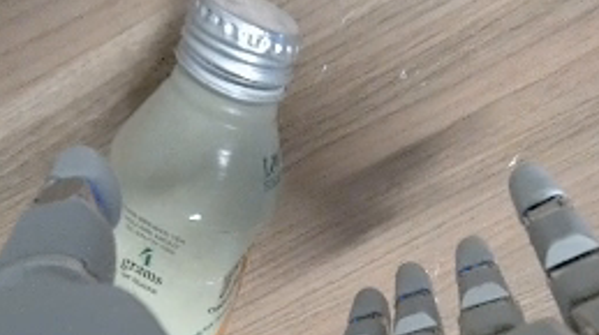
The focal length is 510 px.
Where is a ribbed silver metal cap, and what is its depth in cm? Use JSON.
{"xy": [243, 28], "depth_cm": 14.8}
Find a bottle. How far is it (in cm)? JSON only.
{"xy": [183, 197], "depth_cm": 16.4}
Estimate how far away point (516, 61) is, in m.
0.214
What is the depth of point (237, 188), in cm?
16.6
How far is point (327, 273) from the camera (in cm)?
27.0
